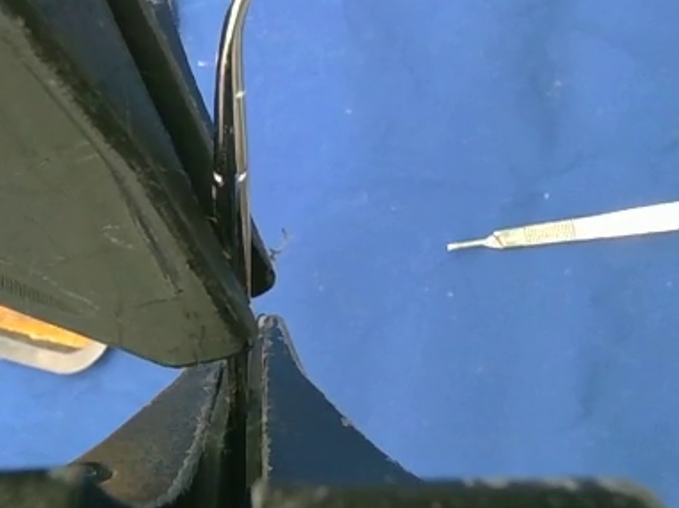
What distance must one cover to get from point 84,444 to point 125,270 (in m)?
0.378

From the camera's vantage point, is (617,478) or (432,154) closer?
(617,478)

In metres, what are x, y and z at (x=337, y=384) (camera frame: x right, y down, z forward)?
(-0.001, 0.064, 0.352)

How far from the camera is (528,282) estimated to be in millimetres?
316

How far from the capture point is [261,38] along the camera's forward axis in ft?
1.308

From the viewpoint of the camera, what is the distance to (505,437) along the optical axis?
1.029 ft

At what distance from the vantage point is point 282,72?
1.277 ft

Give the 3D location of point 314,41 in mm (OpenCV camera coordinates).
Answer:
(-14, -119, 382)

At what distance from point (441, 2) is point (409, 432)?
0.213 meters

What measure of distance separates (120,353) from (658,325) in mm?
288

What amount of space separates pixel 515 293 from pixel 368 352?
0.077 meters

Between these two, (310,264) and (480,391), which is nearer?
(480,391)

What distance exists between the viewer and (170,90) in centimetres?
7.9

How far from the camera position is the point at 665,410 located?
290 millimetres

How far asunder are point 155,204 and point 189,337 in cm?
2.0

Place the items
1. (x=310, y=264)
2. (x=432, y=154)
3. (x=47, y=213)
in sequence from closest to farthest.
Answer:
(x=47, y=213), (x=432, y=154), (x=310, y=264)

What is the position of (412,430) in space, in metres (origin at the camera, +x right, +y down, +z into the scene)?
(0.034, 0.082, 0.333)

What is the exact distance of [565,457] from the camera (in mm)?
303

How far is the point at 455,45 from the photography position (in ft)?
1.129

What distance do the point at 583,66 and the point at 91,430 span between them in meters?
0.336

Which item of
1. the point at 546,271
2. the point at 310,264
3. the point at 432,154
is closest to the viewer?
the point at 546,271

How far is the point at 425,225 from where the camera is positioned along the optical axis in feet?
1.117
